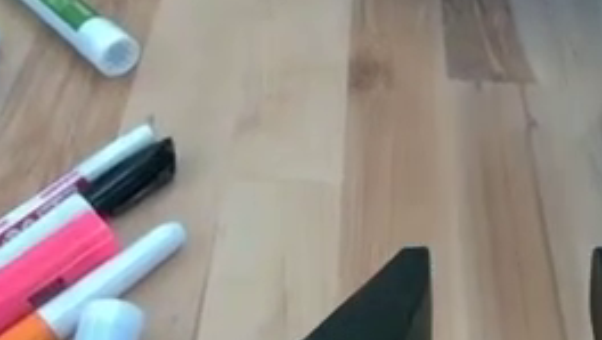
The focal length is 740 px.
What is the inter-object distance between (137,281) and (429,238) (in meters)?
0.100

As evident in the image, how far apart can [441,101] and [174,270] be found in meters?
0.128

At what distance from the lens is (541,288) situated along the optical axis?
0.251 meters

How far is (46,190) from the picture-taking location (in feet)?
0.899

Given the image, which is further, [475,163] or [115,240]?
[475,163]

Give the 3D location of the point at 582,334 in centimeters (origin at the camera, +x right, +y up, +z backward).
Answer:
(9.5, -5.6, -24.0)

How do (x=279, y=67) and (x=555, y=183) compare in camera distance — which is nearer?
(x=555, y=183)

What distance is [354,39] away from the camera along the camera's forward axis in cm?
33.4

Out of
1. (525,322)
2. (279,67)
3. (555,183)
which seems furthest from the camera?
(279,67)

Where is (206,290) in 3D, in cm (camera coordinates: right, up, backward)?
(-3.0, -4.0, -25.7)

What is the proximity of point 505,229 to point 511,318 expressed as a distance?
0.037 m

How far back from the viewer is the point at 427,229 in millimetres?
269

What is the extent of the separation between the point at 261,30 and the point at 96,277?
139 mm

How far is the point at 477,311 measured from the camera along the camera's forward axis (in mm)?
247

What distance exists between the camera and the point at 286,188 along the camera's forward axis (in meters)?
0.283

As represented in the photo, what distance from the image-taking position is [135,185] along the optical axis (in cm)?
27.7

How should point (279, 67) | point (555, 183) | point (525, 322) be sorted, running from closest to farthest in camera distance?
point (525, 322)
point (555, 183)
point (279, 67)

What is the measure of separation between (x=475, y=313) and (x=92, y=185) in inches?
5.48

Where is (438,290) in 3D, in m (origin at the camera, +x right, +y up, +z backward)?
(0.048, -0.042, -0.253)

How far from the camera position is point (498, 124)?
30.1cm

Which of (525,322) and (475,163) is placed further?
(475,163)

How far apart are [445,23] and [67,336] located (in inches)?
8.11

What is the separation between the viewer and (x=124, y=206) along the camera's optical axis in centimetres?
27.7
